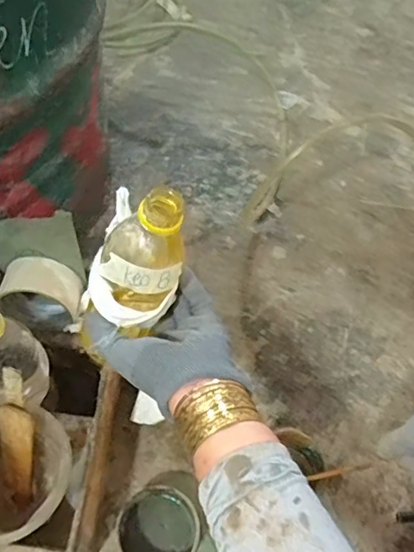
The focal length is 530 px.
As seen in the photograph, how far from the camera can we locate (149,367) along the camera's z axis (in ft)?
1.229

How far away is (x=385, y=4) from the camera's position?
3.432 feet

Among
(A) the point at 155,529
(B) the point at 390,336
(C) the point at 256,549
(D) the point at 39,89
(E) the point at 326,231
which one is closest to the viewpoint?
(C) the point at 256,549

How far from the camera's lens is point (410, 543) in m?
0.571

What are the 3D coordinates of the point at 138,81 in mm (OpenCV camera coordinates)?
(-118, -337, 918)

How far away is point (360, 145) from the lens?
85.7 centimetres

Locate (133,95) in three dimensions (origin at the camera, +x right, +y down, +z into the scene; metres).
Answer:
(-0.126, -0.308, 0.901)

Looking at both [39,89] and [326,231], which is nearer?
[39,89]

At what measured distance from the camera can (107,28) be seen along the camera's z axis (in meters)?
0.890

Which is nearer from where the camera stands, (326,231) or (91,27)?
(91,27)

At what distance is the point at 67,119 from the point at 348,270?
1.372 feet

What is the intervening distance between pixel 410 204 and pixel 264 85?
1.023 ft

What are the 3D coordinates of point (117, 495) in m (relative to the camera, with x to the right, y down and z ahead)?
(-0.098, 0.241, 0.580)

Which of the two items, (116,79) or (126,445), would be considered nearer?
(126,445)

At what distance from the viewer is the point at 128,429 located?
0.619 m

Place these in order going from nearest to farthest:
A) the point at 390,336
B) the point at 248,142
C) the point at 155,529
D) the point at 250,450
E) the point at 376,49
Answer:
the point at 250,450 → the point at 155,529 → the point at 390,336 → the point at 248,142 → the point at 376,49

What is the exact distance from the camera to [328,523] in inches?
11.88

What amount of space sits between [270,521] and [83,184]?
0.504m

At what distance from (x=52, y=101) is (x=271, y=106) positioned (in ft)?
1.491

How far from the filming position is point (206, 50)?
3.117 feet

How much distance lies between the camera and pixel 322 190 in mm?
801

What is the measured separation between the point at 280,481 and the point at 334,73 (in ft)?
2.656

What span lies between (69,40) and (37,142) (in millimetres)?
104
